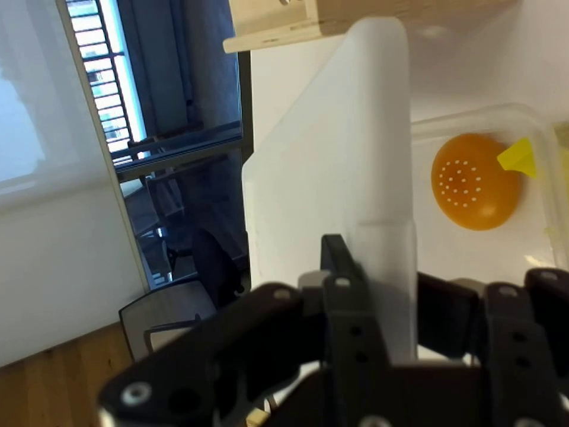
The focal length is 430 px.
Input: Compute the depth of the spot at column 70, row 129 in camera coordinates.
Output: The depth is 6.7 feet.
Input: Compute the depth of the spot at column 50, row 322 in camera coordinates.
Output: The depth is 7.4 feet.
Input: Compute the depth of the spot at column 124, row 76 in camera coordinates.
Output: The depth is 10.0 feet.
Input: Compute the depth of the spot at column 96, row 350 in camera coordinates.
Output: The depth is 7.6 feet.
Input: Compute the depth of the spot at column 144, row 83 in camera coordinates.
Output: The depth is 10.3 feet.
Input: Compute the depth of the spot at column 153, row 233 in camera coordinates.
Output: The depth is 10.3 feet.
